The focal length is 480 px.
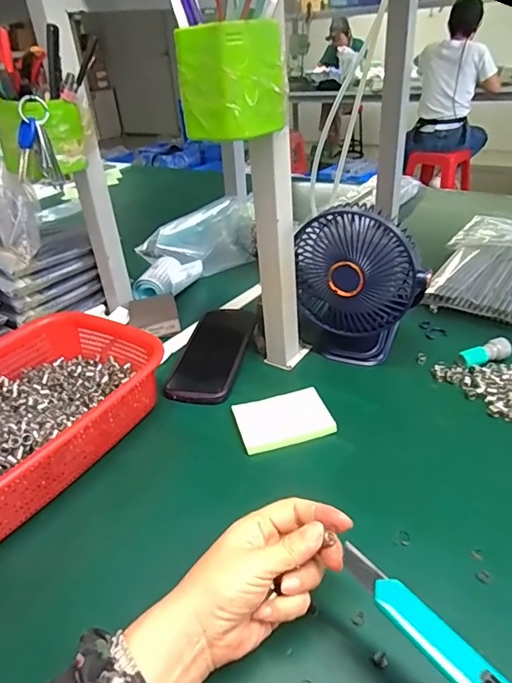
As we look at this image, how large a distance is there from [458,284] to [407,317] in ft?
0.36

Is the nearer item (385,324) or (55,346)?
(385,324)

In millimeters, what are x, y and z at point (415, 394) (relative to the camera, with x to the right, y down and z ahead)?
(179, 59, 544)

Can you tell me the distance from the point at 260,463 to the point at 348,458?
0.09m

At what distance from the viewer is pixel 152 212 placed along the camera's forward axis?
61.54 inches

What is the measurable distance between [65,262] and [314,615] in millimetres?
557

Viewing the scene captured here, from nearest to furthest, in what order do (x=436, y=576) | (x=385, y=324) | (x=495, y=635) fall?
(x=495, y=635)
(x=436, y=576)
(x=385, y=324)

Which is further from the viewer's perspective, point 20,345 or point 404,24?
point 404,24

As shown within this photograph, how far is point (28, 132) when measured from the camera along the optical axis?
52.8 centimetres

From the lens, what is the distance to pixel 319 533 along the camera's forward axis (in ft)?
1.02

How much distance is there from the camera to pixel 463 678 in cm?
23.8

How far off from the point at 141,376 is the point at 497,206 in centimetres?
97.3

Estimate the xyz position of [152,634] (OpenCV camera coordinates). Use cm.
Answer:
(-6.0, 17.0, 28.0)

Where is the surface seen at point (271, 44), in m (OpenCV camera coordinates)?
(0.013, -0.240, 0.390)

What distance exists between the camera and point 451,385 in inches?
21.68

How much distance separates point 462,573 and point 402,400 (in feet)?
0.68

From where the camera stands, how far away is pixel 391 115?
0.71m

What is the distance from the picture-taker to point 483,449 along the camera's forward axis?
0.46m

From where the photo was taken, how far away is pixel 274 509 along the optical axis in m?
0.33

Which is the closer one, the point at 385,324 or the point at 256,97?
the point at 256,97

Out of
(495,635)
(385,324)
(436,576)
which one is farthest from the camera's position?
(385,324)

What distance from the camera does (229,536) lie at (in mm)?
319

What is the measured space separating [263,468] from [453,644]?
237 mm
